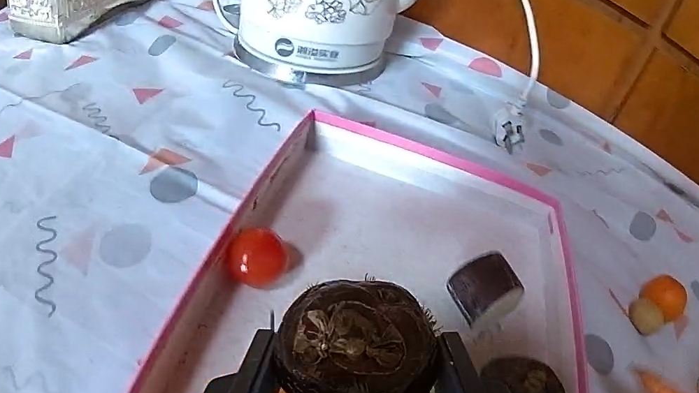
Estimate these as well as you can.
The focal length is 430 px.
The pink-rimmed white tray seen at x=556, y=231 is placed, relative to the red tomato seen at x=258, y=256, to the right in this shot.
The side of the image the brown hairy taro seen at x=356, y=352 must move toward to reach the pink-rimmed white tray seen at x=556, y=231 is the right.
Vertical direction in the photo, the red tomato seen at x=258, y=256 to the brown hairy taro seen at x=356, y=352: down.
